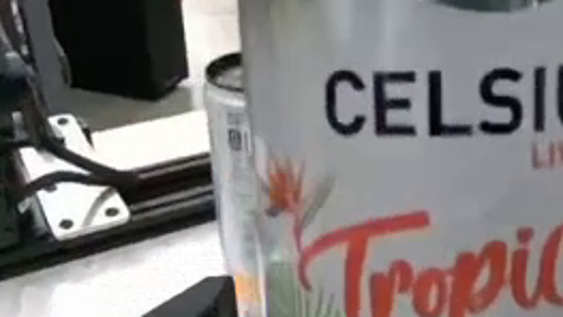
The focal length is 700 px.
Q1. How far from point (112, 264) is point (450, 61)?
[a] 16.9in
[b] 9.5in
A1. a

Q2. How far from the camera would you say point (450, 140) is?
[a] 3.0in
[b] 6.3in
A2. a

Q3. From the camera, how far is point (369, 93)?
[a] 5.1in
[b] 3.0in
[c] 8.6in
A3. b

